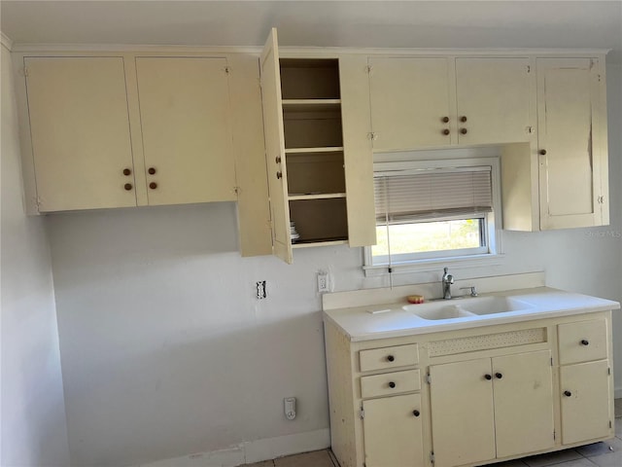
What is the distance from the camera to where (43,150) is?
224 centimetres

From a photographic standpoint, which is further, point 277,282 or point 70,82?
point 277,282

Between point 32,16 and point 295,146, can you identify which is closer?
point 32,16

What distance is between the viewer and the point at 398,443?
92.8 inches

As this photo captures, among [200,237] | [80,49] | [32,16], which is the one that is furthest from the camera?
[200,237]

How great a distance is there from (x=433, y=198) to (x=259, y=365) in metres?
1.49

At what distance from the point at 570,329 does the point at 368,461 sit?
4.29ft

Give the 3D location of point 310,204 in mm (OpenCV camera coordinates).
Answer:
(-3, -172, 2799)

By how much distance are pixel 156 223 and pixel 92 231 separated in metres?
0.34

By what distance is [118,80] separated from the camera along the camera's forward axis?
230cm

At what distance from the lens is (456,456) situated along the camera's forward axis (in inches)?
95.9

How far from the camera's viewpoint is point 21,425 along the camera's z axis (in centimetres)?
200

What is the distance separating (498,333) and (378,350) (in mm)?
667

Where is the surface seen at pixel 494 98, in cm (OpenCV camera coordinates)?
(105, -78, 268)

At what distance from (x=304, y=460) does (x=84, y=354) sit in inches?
54.8

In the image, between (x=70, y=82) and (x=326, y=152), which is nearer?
(x=70, y=82)

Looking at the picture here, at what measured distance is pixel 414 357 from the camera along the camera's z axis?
7.73 ft

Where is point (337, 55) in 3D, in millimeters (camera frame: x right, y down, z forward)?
(143, -949, 2492)

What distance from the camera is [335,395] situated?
268 centimetres

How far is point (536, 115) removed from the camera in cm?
275

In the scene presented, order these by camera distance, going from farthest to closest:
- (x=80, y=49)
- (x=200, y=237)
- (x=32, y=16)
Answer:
1. (x=200, y=237)
2. (x=80, y=49)
3. (x=32, y=16)

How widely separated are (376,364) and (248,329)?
0.82 metres

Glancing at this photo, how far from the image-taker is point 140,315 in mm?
2613
